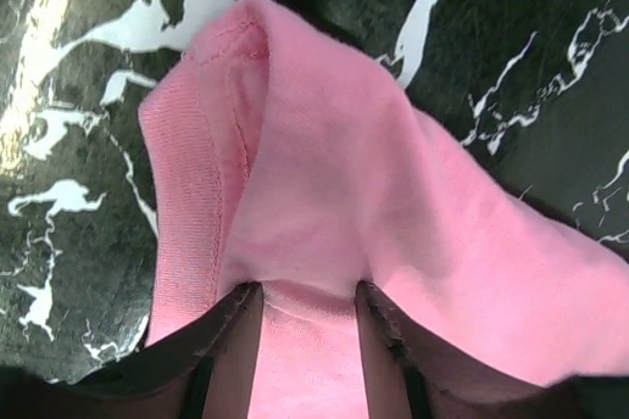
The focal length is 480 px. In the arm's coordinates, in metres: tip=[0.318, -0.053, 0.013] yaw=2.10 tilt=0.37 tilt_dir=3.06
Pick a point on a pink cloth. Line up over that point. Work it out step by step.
Pink cloth: at (305, 182)
Going straight down, the gripper lands at: (305, 293)
Gap right in the image ≈ -0.001 m
Gap up in the image ≈ 0.041 m
Image right, in the arm's axes = (cos(yaw), sin(yaw)) = (cos(2.10), sin(2.10)) = (-0.505, 0.863)
Image up, in the arm's axes = (-sin(yaw), cos(yaw)) = (-0.863, -0.505)
Move = gap right × image right + gap up × image up = -0.001 × (-0.505, 0.863) + 0.041 × (-0.863, -0.505) = (-0.035, -0.022) m
Goal = tip + move = (0.318, -0.053) + (-0.035, -0.022) = (0.283, -0.075) m
Length of the move = √((-0.035)² + (-0.022)²) = 0.041 m
Lined up before the move (within 0.02 m)? 0.041 ≥ 0.02, so no
